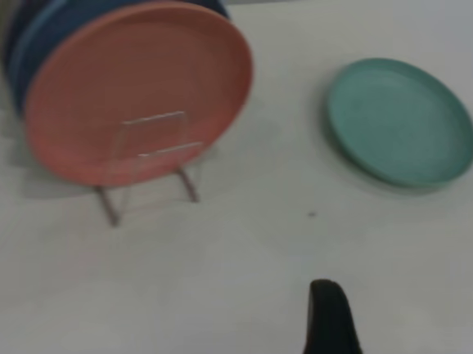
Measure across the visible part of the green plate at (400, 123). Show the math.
Actual size ≈ 18.7 cm
Edges: (334, 84), (469, 165)
Apparent size = sqrt((469 - 334)^2 + (165 - 84)^2) = 157 px
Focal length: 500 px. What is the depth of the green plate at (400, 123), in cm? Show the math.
Depth = focal length * actual size / apparent size = 500 * 18.7 / 157 = 59.6 cm
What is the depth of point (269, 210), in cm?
52.3
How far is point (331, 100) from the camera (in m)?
0.603
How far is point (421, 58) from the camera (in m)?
0.714
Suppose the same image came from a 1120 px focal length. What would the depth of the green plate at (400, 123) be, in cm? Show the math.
Depth = focal length * actual size / apparent size = 1120 * 18.7 / 157 = 133.4 cm
